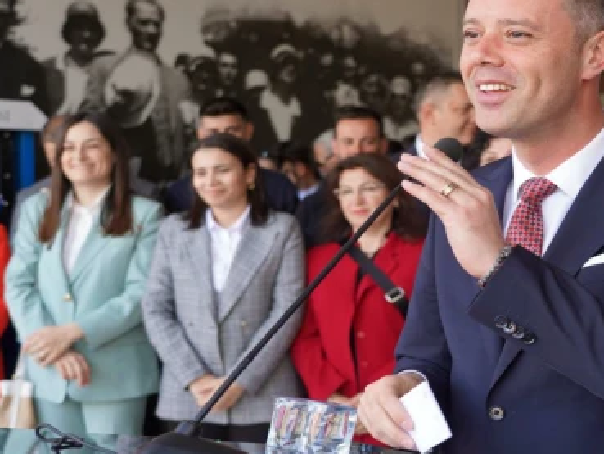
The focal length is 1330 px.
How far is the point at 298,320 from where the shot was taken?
478 centimetres

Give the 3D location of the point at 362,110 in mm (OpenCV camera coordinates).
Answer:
(278, -531, 6089)

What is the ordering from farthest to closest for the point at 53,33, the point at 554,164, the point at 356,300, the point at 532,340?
the point at 53,33 > the point at 356,300 > the point at 554,164 > the point at 532,340

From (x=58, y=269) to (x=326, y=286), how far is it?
3.38 ft

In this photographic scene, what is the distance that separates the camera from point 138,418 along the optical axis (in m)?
4.99

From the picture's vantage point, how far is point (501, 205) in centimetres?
204

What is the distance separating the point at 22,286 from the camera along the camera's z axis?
506 cm

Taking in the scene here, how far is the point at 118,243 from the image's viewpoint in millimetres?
5064

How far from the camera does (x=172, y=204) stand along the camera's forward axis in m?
5.74

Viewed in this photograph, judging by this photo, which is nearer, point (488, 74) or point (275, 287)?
point (488, 74)

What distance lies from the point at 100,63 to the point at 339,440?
6.92 m

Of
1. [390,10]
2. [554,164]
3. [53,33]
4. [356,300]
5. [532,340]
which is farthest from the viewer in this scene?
[390,10]

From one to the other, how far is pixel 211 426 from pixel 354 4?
5635mm

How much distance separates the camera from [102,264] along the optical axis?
5018mm

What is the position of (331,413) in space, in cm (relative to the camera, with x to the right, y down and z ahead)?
(4, 27, 189)

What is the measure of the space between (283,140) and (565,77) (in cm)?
759

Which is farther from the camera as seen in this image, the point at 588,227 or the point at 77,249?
the point at 77,249

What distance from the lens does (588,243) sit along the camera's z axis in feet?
6.10

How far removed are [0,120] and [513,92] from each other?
16.0ft

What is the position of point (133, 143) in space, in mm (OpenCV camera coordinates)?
(-1083, -536, 8690)

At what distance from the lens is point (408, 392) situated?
6.35 ft

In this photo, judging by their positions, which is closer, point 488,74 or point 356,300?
point 488,74

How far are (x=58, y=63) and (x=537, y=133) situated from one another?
6.76 metres
